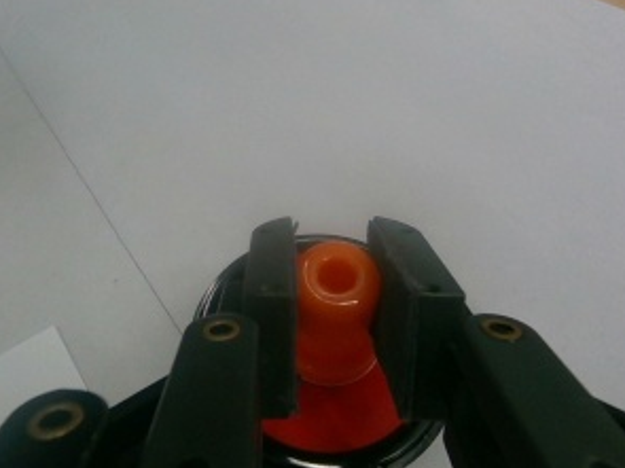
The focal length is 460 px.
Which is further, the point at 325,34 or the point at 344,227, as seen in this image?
the point at 325,34

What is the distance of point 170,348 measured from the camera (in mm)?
128

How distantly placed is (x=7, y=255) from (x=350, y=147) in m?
0.128

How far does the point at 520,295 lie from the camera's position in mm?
146

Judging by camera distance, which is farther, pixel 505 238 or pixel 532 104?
pixel 532 104

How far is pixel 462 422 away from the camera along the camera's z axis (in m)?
0.071

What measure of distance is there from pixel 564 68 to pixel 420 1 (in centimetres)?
8.9

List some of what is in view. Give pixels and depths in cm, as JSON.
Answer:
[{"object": "orange spout", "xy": [331, 297], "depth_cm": 9.0}]

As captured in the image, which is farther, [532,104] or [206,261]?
[532,104]

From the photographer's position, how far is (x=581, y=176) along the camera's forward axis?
0.182 meters

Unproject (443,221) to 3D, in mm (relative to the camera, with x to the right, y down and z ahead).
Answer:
(46, -4, 163)

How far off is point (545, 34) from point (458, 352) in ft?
0.787

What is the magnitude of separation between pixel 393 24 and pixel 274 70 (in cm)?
7.8

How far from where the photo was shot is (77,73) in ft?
0.676

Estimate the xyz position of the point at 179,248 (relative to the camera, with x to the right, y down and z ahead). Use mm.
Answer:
(-44, 5, 149)

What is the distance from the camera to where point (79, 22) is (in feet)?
0.765

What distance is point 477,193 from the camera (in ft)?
0.566

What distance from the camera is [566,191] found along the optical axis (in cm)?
17.6
